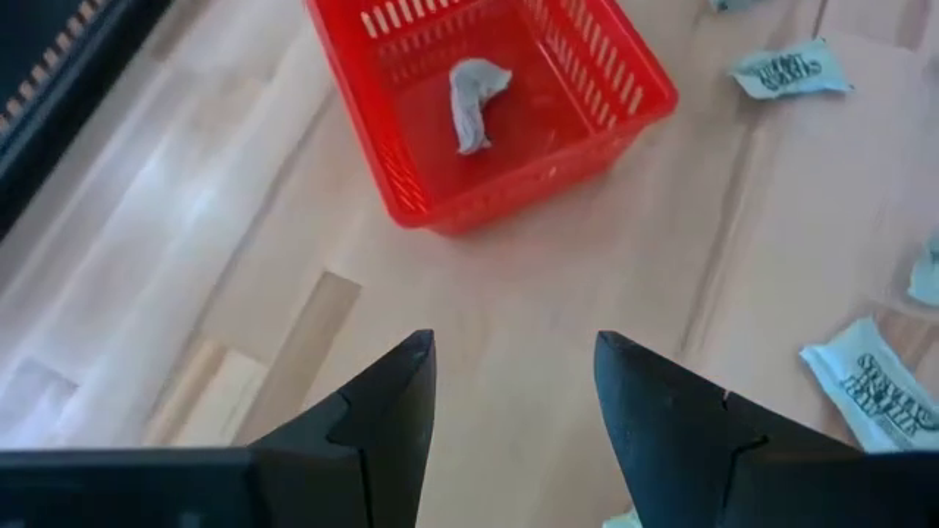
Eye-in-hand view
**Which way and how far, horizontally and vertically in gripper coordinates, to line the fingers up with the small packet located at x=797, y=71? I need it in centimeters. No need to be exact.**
It's 14cm to the right and 7cm up.

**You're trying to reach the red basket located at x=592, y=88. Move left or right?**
My answer: right.

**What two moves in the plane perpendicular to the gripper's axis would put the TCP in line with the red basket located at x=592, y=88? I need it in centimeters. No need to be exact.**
You'd move 4cm to the right and 6cm up.

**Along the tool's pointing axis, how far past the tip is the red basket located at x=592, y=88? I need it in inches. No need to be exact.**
Roughly 5in.

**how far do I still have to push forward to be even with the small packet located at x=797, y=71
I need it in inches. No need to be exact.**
6in along the approach axis.

